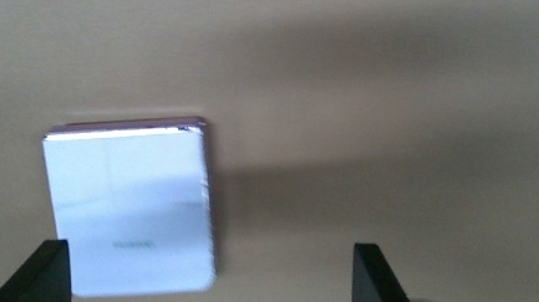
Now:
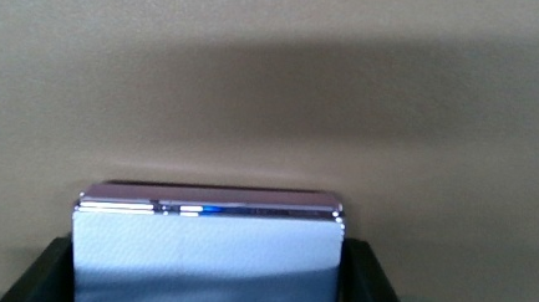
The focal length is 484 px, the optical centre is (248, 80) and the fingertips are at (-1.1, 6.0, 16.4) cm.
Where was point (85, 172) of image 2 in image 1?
[51, 120]
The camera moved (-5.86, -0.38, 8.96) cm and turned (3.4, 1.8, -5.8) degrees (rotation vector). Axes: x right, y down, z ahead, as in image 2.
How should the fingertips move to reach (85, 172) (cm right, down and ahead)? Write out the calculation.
Same point in image 1: (51, 120)
Lens distortion: small
Corrected for the turn = (51, 120) rotated by (-3.4, -1.8, 5.8) degrees = (27, 128)
Shift in x = 27 − 85 = -58 px
Pixels from centre = 27 − 248 = -221 px
Depth = (focal length × move right − pixels from centre × move ahead) ÷ shift = (484 × (-5.86) − (-221) × 8.96) ÷ (-58) = (-2836.24 − (-1980.16)) ÷ (-58) = -856.08 ÷ (-58) = 14.8 cm
Right of the camera = (x − centre x) × depth ÷ focal length = (85 − 248) × 14.8 ÷ 484 = -5.0 cm
Down from the camera = (y − centre y) × depth ÷ focal length = (172 − 80) × 14.8 ÷ 484 = 2.8 cm
From the fingertips = (right, down, depth) − fingertips = (-5.0, 2.8, 14.8) − (-1.1, 6.0, 16.4) = (-3.9, -3.2, -1.6) cm
Would the fingertips close on that exact spot? no
